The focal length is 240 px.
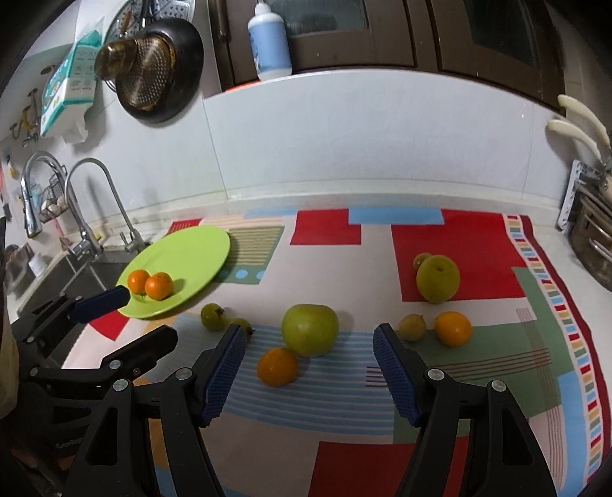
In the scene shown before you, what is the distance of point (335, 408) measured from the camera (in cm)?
16.4

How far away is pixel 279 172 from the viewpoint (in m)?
0.39

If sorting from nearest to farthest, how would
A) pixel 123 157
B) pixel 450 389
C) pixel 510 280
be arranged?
pixel 450 389
pixel 510 280
pixel 123 157

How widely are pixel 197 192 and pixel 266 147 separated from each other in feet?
0.61

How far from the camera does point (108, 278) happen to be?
0.41 metres

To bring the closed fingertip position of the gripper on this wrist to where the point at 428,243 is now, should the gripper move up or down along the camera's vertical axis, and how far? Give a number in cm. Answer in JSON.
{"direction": "up", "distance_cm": 6.5}

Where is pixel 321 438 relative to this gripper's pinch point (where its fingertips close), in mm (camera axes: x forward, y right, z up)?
(16, 8, -98)

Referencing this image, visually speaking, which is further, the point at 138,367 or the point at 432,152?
the point at 432,152

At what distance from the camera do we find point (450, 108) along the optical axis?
0.852 feet

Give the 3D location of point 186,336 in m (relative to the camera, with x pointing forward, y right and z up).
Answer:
(0.238, -0.142, -0.085)

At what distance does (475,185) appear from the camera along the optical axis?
1.082ft

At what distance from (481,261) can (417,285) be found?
0.13 meters

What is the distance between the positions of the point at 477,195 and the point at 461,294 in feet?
0.72

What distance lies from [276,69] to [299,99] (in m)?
0.07

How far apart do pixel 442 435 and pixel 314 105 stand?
1.290ft

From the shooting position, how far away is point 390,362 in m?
0.09

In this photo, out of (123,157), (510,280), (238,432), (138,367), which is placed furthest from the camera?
(123,157)

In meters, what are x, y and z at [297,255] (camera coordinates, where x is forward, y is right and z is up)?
(0.331, -0.017, 0.011)

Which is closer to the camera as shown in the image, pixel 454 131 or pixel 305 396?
pixel 305 396

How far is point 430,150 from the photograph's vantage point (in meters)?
0.32

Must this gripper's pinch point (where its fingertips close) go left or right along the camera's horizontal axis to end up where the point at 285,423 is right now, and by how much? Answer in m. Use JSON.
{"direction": "left", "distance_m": 0.020}

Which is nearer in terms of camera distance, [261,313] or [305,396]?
[305,396]

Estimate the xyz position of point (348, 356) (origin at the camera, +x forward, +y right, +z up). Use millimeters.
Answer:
(202, 35, -85)

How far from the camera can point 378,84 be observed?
26.6 centimetres

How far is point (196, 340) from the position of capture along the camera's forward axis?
234 mm

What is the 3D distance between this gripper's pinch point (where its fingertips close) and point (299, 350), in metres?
0.07

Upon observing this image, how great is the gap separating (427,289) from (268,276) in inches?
7.64
